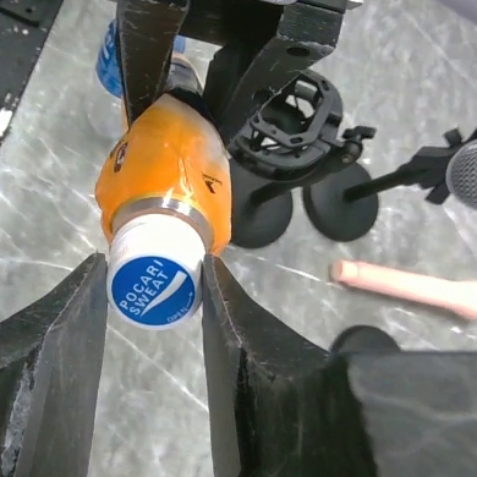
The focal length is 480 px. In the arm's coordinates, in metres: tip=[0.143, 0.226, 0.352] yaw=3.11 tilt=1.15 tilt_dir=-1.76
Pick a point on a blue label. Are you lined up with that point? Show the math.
Blue label: at (152, 289)
Going straight down, the gripper lands at: (153, 269)
Error right in the image: about -0.002 m
Error up in the image: about -0.007 m
Image right, in the arm's axes = (cos(yaw), sin(yaw)) = (cos(3.11), sin(3.11)) = (-1.000, 0.032)
Image up, in the arm's axes = (-sin(yaw), cos(yaw)) = (-0.032, -1.000)
Move = error right * image right + error up * image up = -0.002 * (-1.000, 0.032) + (-0.007) * (-0.032, -1.000) = (0.002, 0.007) m
New position = tip + move = (0.143, 0.226) + (0.002, 0.007) = (0.145, 0.233) m
Distance to move = sqrt(0.002^2 + 0.007^2) = 0.007 m
Lined up (within 0.02 m)? 0.007 < 0.02, so yes
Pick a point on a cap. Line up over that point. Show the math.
Cap: at (157, 250)
Going straight down, the gripper lands at: (153, 269)
Error right in the image: about -0.002 m
Error up in the image: about 0.004 m
Image right, in the arm's axes = (cos(yaw), sin(yaw)) = (cos(3.11), sin(3.11)) = (-1.000, 0.032)
Image up, in the arm's axes = (-sin(yaw), cos(yaw)) = (-0.032, -1.000)
Move = error right * image right + error up * image up = -0.002 * (-1.000, 0.032) + 0.004 * (-0.032, -1.000) = (0.002, -0.004) m
New position = tip + move = (0.143, 0.226) + (0.002, -0.004) = (0.145, 0.222) m
Distance to move = sqrt(0.002^2 + (-0.004)^2) = 0.004 m
Already lined up (within 0.02 m)? 0.004 < 0.02, so yes
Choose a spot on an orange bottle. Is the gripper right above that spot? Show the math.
Orange bottle: at (163, 187)
Going straight down, the gripper lands at: (153, 269)
Error right in the image: about 0.005 m
Error up in the image: about 0.028 m
Image right, in the arm's axes = (cos(yaw), sin(yaw)) = (cos(3.11), sin(3.11)) = (-1.000, 0.032)
Image up, in the arm's axes = (-sin(yaw), cos(yaw)) = (-0.032, -1.000)
Move = error right * image right + error up * image up = 0.005 * (-1.000, 0.032) + 0.028 * (-0.032, -1.000) = (-0.006, -0.028) m
New position = tip + move = (0.143, 0.226) + (-0.006, -0.028) = (0.137, 0.198) m
Distance to move = sqrt((-0.006)^2 + (-0.028)^2) = 0.029 m
Lined up (within 0.02 m)? 0.029 >= 0.02, so no
